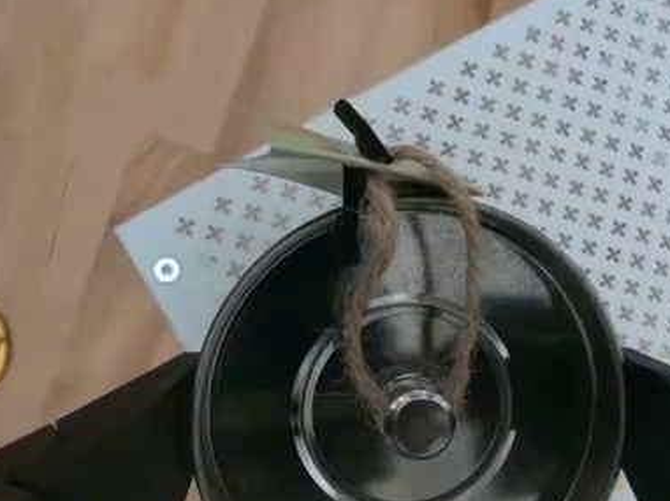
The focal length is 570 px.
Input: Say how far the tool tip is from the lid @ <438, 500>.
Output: 0.9 inches
